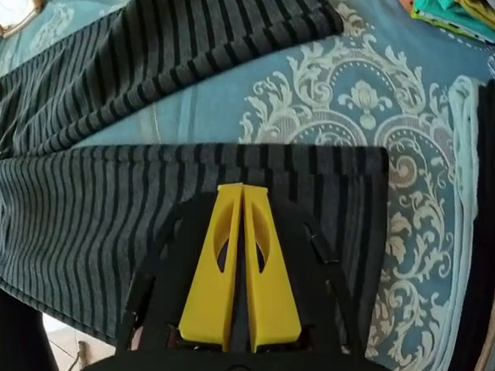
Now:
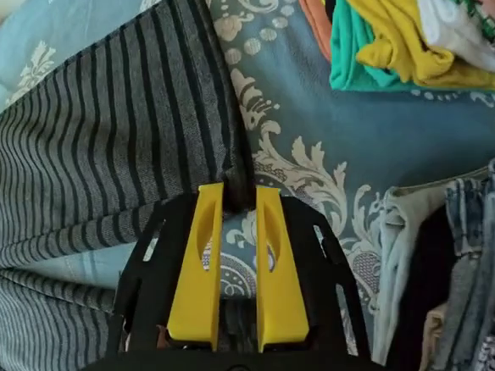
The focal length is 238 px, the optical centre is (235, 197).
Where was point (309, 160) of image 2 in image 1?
[397, 60]
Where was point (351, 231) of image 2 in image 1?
[430, 110]
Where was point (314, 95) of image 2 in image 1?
[397, 26]
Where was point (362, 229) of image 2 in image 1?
[437, 110]
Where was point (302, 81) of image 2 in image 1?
[388, 18]
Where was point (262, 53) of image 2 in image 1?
out of view
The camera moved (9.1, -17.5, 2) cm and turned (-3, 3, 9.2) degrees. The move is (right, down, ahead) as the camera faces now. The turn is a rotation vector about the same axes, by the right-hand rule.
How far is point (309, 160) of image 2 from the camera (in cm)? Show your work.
In image 1: (397, 60)
Lens distortion: too large to triangulate
Depth ≈ 20.4 cm
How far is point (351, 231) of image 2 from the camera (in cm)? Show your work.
In image 1: (430, 110)
Lens distortion: too large to triangulate
Depth ≈ 19.5 cm
